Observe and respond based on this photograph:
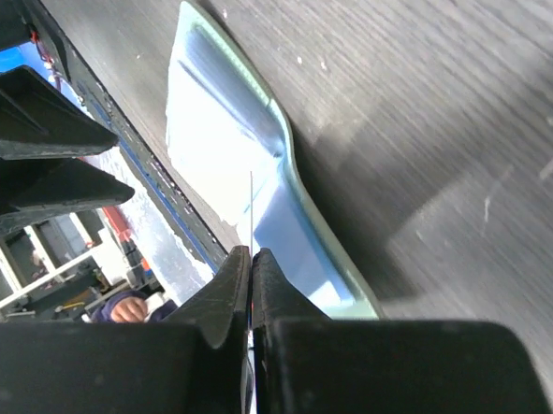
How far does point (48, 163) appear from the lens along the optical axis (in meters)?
0.27

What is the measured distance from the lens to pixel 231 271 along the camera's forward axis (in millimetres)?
114

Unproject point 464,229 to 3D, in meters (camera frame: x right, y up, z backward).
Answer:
(0.056, -0.007, -0.122)

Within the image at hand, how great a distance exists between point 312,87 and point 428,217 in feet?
0.19

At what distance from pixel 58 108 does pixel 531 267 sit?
0.25 m

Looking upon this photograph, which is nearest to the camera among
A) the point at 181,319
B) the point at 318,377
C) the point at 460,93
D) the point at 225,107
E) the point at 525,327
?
the point at 318,377

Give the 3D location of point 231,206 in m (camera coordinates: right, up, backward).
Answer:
(-0.025, 0.001, -0.226)

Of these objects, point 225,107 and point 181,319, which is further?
point 225,107

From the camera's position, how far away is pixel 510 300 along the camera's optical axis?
12.3 centimetres

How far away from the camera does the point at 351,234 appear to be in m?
0.17

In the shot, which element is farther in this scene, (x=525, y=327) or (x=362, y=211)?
(x=362, y=211)

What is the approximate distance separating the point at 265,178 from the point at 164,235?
1.270ft

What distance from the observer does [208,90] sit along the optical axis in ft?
0.56

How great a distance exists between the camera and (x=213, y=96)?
171 mm

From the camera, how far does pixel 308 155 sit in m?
0.17

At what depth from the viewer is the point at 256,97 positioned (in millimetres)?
167

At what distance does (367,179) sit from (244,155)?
0.06 metres

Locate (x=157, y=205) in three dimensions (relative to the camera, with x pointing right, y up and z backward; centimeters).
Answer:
(-13.6, 0.2, -45.8)

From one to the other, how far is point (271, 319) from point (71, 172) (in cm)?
23.5

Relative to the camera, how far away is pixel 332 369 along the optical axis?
32 millimetres

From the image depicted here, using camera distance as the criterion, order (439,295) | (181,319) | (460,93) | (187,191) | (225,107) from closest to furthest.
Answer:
(181,319), (460,93), (439,295), (225,107), (187,191)

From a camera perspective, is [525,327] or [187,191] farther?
[187,191]

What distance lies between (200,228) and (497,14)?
0.32 m
